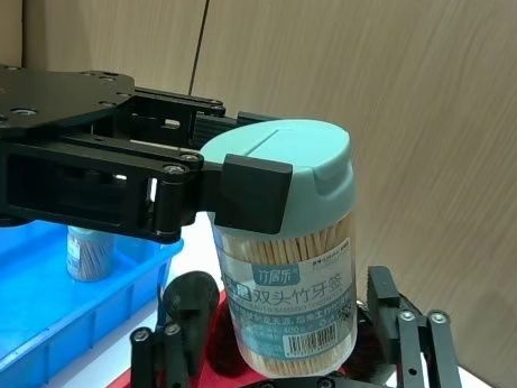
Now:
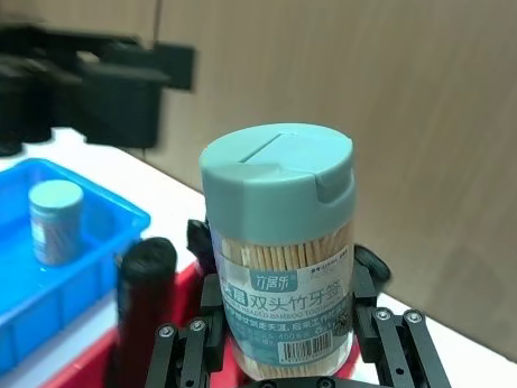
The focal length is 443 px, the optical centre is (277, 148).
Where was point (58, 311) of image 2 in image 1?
[90, 330]
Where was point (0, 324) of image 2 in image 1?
[38, 343]
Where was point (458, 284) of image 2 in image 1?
[485, 329]
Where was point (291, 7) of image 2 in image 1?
[334, 41]
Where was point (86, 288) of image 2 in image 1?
[117, 309]
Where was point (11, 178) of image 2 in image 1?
hidden
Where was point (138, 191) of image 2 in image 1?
hidden
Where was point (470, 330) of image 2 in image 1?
[495, 377]
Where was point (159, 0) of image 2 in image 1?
[202, 24]
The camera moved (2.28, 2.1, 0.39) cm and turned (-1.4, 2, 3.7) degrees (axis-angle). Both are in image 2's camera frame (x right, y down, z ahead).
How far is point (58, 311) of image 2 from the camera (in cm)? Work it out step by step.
Same point in image 1: (90, 330)
Lens distortion: small
Without the rotation = (90, 330) rotated by (1.4, -2, -3.7) degrees = (85, 332)
Shift in x = 85 − 58 = 27 px
Pixels from centre = 85 − 277 = -192 px
Depth = (focal length × move right − pixels from centre × move ahead) ÷ shift = (443 × 2.28 − (-192) × 0.39) ÷ 27 = (1010.04 − (-74.88)) ÷ 27 = 1084.92 ÷ 27 = 40.2 cm
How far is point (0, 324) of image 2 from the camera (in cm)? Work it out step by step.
Same point in image 1: (38, 343)
Lens distortion: small
Without the rotation = (38, 343) rotated by (1.4, -2, -3.7) degrees = (33, 349)
Shift in x = 33 − 0 = 33 px
Pixels from centre = 33 − 277 = -244 px
Depth = (focal length × move right − pixels from centre × move ahead) ÷ shift = (443 × 2.28 − (-244) × 0.39) ÷ 33 = (1010.04 − (-95.16)) ÷ 33 = 1105.2 ÷ 33 = 33.5 cm
